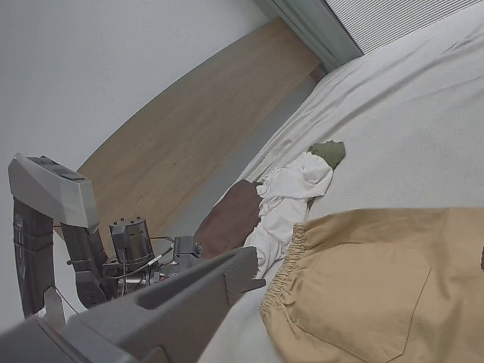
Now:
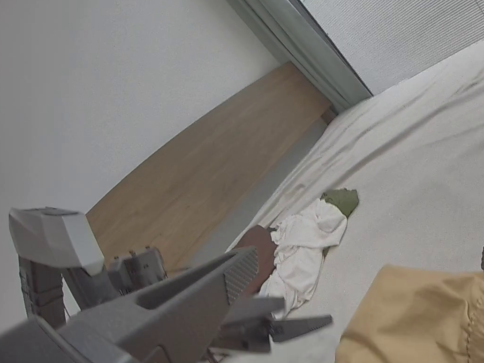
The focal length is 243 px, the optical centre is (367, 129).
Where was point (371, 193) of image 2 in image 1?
[358, 145]
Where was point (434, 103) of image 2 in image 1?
[426, 60]
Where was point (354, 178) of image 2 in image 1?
[341, 131]
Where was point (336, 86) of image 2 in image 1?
[326, 43]
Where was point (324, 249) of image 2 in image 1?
[309, 200]
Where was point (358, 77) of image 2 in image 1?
[349, 34]
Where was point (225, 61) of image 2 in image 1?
[213, 16]
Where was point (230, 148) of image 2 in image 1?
[216, 105]
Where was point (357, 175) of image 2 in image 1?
[344, 128]
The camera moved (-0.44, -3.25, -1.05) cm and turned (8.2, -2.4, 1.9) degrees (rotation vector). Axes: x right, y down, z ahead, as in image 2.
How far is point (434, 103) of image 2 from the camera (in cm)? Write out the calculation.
Match in image 1: (426, 60)
Lens distortion: small
With the camera's turn undone = (426, 60) rotated by (-8.2, 2.4, -1.9) degrees = (433, 94)
Shift in y = 94 - 103 = -9 px, too small to triangulate
Depth by eye ≈ 71.9 cm
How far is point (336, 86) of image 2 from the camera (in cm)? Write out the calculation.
Match in image 1: (326, 43)
Lens distortion: small
With the camera's turn undone = (326, 43) rotated by (-8.2, 2.4, -1.9) degrees = (336, 82)
Shift in y = 82 - 86 = -4 px, too small to triangulate
Depth by eye ≈ 142.6 cm
